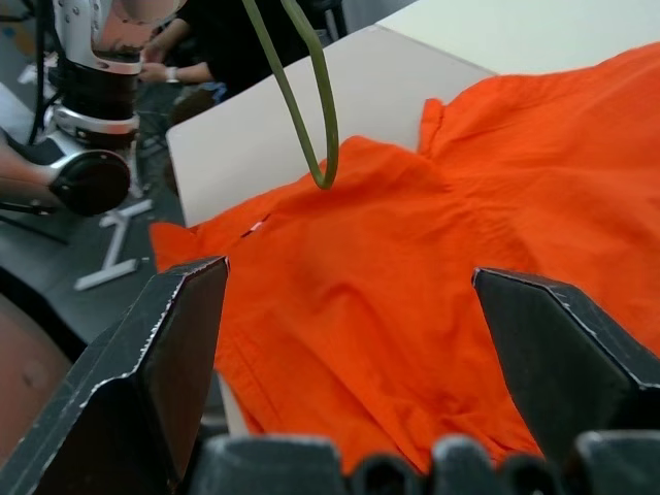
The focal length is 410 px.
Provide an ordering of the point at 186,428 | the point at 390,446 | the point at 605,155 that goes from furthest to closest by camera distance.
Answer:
the point at 605,155 > the point at 390,446 > the point at 186,428

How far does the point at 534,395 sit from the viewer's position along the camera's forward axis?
77 millimetres

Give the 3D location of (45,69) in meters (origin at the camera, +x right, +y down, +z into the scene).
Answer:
(-0.229, -0.146, 0.330)

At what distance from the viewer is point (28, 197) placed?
1.077 ft

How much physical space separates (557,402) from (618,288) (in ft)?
0.653

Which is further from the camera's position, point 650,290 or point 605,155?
point 605,155

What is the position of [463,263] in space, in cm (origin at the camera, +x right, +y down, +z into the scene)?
(9.8, 1.2, 28.7)

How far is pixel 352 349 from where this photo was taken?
0.248 meters

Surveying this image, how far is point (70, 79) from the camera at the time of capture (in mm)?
313

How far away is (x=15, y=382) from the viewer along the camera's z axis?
23.6 cm

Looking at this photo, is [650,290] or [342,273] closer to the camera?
[650,290]

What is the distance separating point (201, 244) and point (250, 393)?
0.562 ft

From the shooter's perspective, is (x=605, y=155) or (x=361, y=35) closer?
(x=605, y=155)

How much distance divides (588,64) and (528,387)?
0.460m

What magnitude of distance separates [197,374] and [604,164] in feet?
1.075

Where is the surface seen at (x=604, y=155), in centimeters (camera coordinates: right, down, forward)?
(20.9, -6.9, 30.0)

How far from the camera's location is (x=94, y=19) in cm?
28.8

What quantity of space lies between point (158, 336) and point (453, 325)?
22.6cm

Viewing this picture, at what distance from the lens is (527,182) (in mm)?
309

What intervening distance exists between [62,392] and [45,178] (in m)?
0.338

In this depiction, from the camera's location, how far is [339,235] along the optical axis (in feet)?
1.118

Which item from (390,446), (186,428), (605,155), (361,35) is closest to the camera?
(186,428)

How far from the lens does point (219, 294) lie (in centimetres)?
9.4
